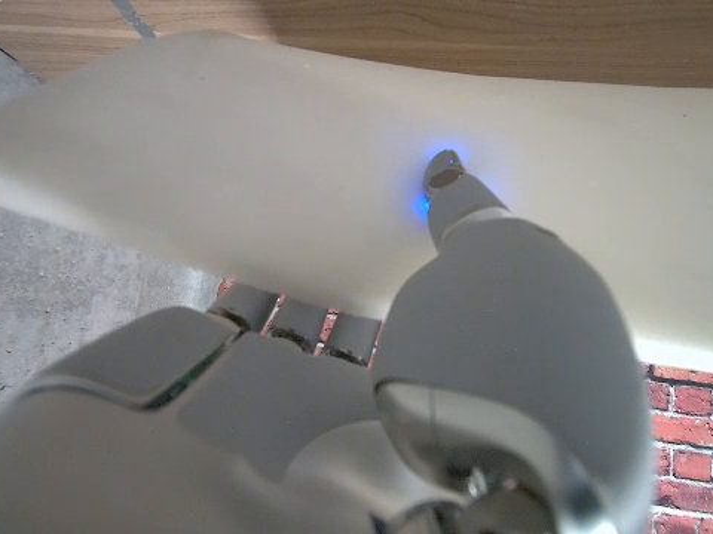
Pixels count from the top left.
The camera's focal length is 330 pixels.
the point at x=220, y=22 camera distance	0.362 m
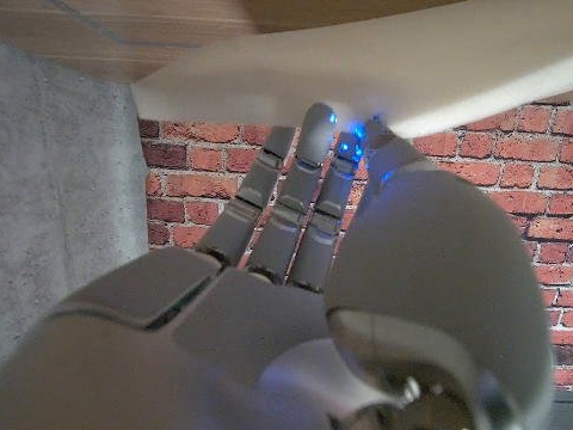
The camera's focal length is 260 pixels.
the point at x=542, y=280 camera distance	0.698 m
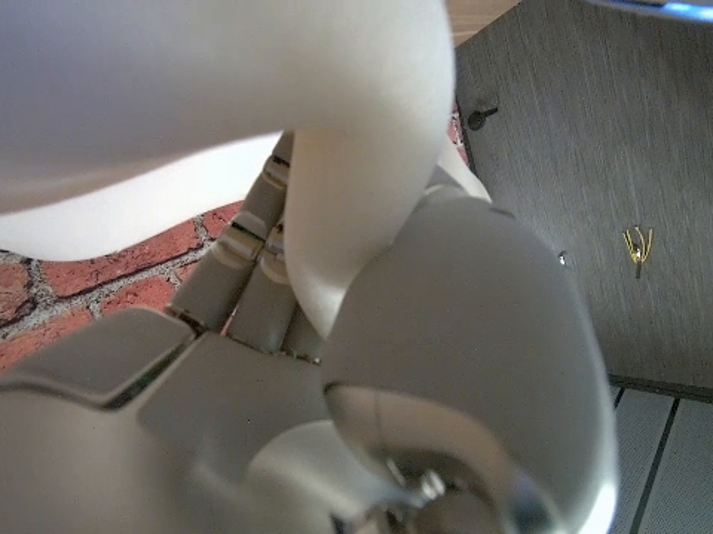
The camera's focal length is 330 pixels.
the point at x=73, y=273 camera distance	0.364 m
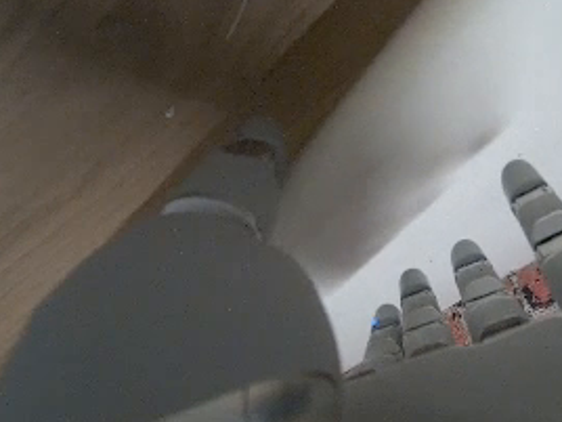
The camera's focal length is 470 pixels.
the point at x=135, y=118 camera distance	0.149 m
